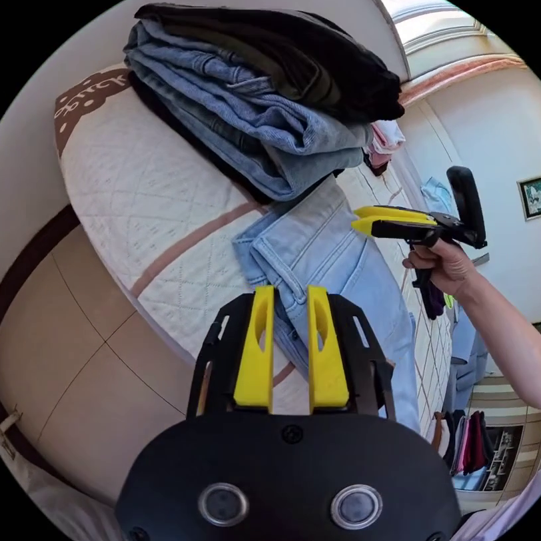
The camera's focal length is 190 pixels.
Seen from the camera, the surface at column 308, row 172 lies at a depth of 18 cm.
The distance separating the surface at column 243, row 285 and the surface at column 164, row 319 is roughly 9 cm.
Straight-line distance, the surface at column 408, row 300 to the surface at column 444, row 357: 74 cm.
